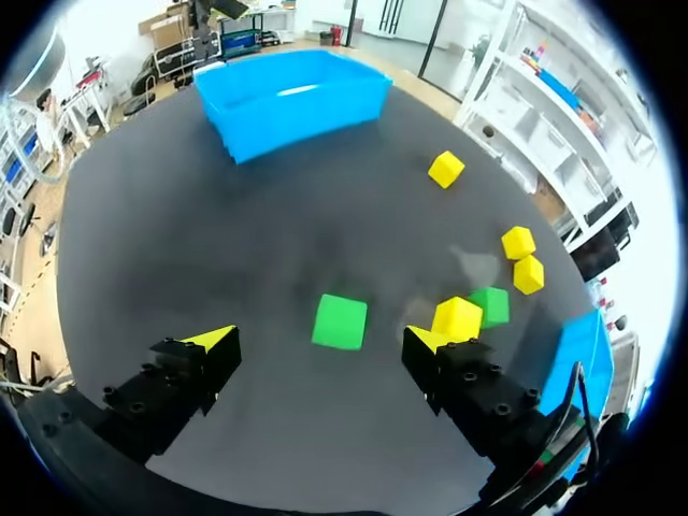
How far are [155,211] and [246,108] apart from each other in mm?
136

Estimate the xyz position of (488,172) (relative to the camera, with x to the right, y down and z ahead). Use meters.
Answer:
(0.235, -0.116, 0.263)

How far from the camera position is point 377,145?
9.81 inches

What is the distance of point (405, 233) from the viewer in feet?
0.643

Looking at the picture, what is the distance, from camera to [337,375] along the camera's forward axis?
13.9 centimetres

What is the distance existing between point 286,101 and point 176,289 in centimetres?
19.6

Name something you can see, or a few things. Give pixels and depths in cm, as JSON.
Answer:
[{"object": "green cube", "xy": [341, 320], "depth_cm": 12.9}, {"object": "lone yellow cube", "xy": [446, 168], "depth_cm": 21.8}]

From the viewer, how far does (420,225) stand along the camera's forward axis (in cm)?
20.2

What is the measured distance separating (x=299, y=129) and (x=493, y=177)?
28.0cm

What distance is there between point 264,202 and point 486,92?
4.833 ft

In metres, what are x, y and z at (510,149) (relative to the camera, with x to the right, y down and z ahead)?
(1.084, -0.608, 0.946)

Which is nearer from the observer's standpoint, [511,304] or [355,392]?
[355,392]

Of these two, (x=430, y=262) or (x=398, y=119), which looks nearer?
(x=430, y=262)

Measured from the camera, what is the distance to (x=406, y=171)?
234 mm

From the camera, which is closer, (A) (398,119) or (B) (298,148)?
(B) (298,148)

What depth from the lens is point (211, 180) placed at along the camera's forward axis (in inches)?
7.92

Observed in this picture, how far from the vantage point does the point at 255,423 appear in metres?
0.117

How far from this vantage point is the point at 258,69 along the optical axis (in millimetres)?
252
